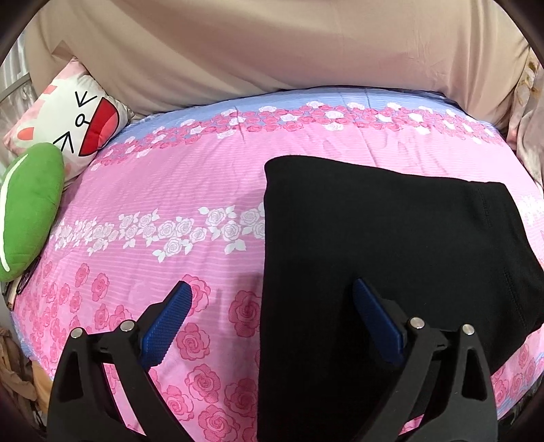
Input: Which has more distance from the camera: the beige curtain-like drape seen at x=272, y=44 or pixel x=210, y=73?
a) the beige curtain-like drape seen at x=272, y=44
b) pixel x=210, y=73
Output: b
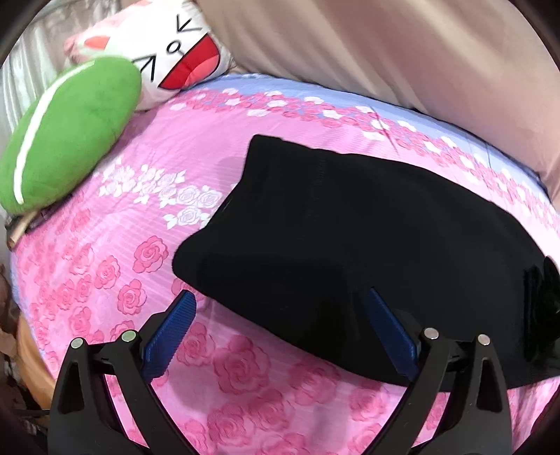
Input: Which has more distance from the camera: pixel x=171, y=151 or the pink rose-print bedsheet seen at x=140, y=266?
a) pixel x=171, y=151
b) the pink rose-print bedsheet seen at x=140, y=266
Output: a
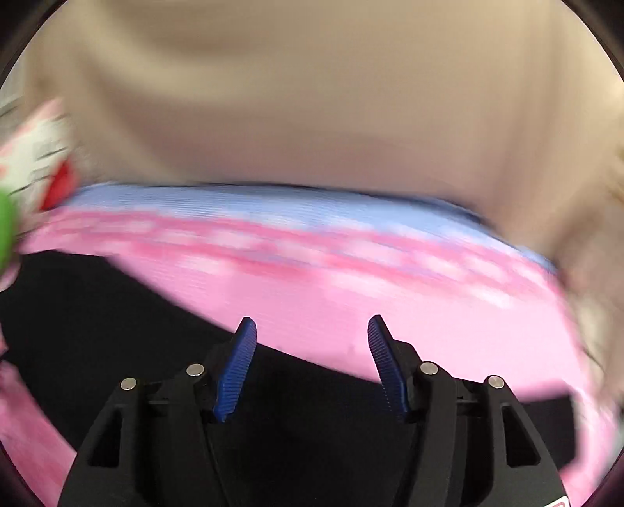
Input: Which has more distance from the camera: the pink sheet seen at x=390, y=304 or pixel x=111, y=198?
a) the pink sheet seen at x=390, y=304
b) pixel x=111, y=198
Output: b
